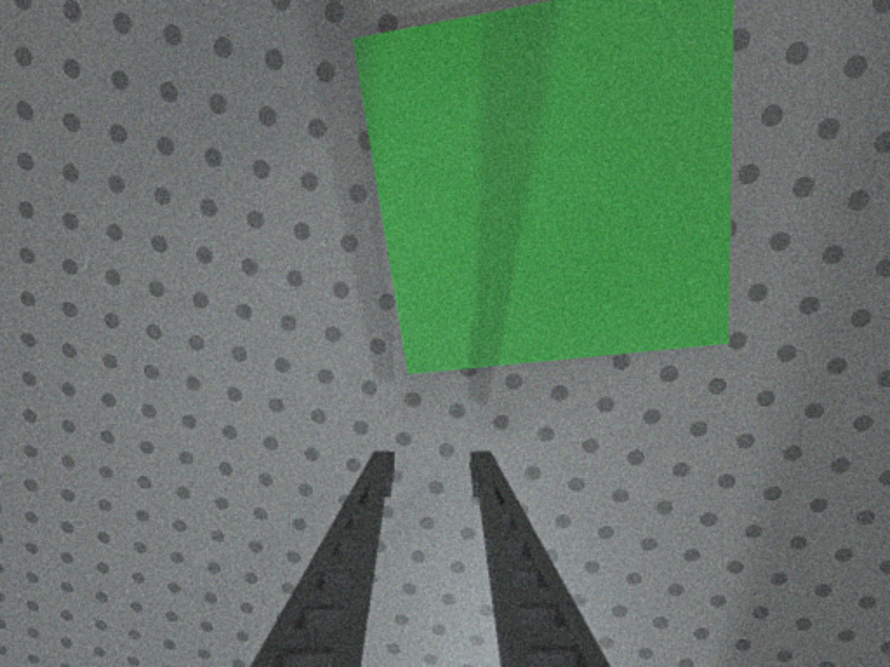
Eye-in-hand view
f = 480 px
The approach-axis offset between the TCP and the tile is 1.0 centimetres.
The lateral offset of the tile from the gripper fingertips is 3.3 centimetres right.
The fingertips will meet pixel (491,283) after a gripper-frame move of 1.7 centimetres right, 5.0 centimetres up and 1.0 centimetres forward.
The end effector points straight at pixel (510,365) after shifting 2.3 centimetres right and 2.5 centimetres up.
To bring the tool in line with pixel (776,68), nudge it right.
